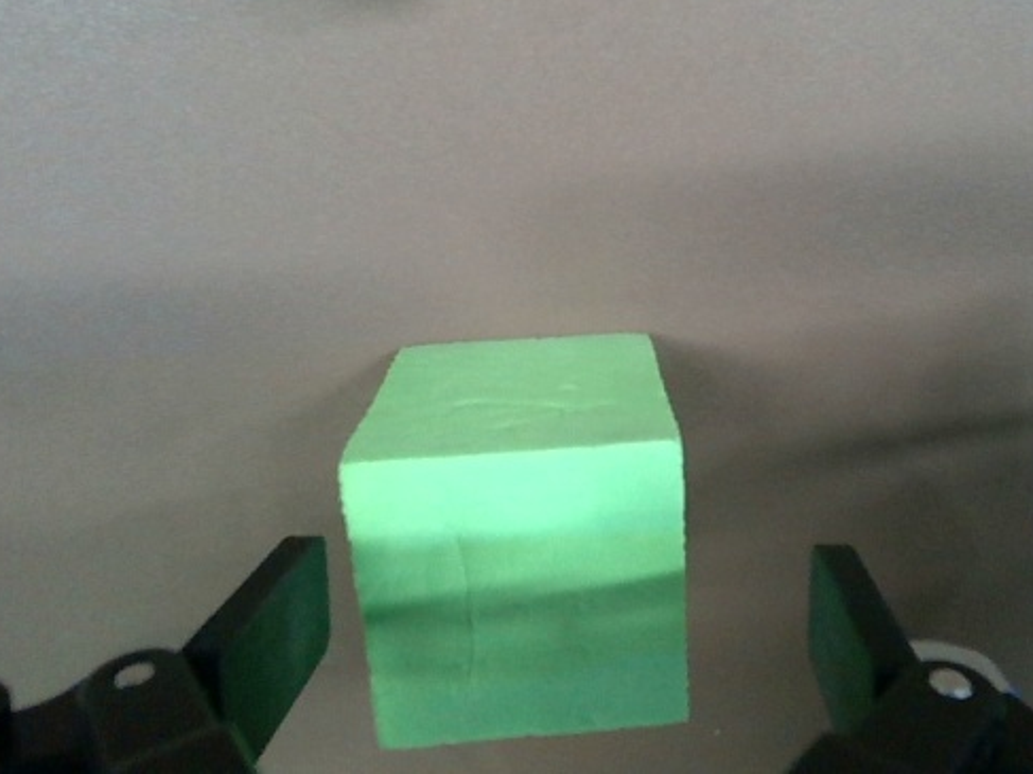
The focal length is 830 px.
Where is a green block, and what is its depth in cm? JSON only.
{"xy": [514, 493], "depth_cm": 14.5}
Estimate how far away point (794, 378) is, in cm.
20.9
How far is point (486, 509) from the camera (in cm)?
14.5
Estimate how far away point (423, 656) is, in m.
0.150
